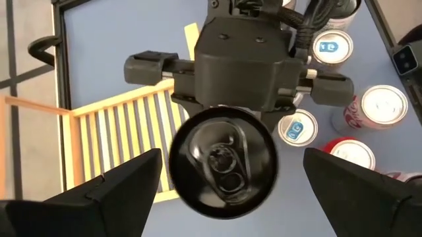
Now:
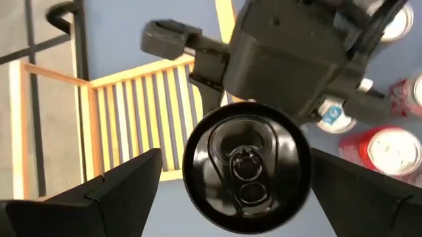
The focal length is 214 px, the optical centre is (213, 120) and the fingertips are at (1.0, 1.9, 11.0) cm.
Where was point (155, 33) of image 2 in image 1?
[135, 65]
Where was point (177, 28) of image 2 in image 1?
[153, 57]
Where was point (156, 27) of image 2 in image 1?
[135, 60]
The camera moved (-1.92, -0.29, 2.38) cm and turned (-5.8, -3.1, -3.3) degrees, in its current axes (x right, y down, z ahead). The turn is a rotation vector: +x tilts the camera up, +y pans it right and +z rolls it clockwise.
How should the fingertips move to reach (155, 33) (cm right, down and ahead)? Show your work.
In image 1: (135, 65)
Lens distortion: too large to triangulate
Depth by eye: about 15.3 cm
Right of the camera = (x - centre x) * depth / focal length = (155 - 213) * 15.3 / 214 = -4.1 cm
Down from the camera = (y - centre y) * depth / focal length = (33 - 120) * 15.3 / 214 = -6.2 cm
From the fingertips = (right, down, depth) - fingertips = (-4.1, -6.2, 15.3) - (1.0, 1.9, 11.0) = (-5.1, -8.1, 4.3) cm
Between the fingers? no
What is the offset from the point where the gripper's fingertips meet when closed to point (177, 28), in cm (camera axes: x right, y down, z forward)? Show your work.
In image 1: (153, 57)
Lens distortion: small
Corrected for the turn = (153, 57) rotated by (5.8, 3.1, 3.3) degrees = (168, 31)
Parallax in x = 168 - 177 = -9 px, too small to triangulate
Depth by eye: about 15.7 cm
Right of the camera = (x - centre x) * depth / focal length = (177 - 213) * 15.7 / 214 = -2.6 cm
Down from the camera = (y - centre y) * depth / focal length = (28 - 120) * 15.7 / 214 = -6.7 cm
From the fingertips = (right, down, depth) - fingertips = (-2.6, -6.7, 15.7) - (1.0, 1.9, 11.0) = (-3.6, -8.6, 4.7) cm
Between the fingers? no
